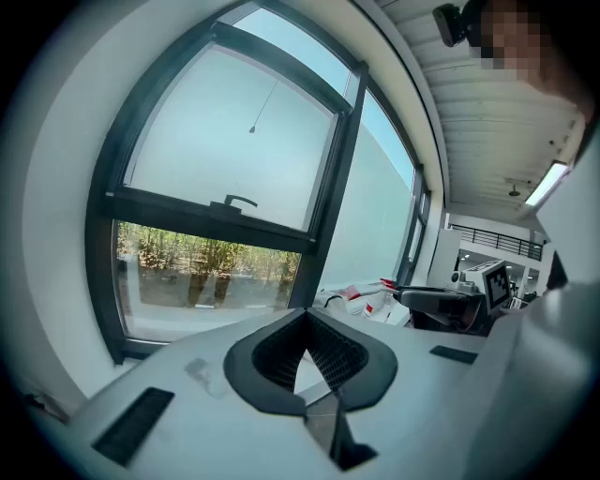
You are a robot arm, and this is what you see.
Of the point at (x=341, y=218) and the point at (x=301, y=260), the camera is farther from the point at (x=341, y=218).
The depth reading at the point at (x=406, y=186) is 1454 millimeters.
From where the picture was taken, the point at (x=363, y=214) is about 1003 millimeters away.
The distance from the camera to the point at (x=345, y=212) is 884 millimeters.
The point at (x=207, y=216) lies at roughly 422 millimeters from the camera.
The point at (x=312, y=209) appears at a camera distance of 695 millimeters.
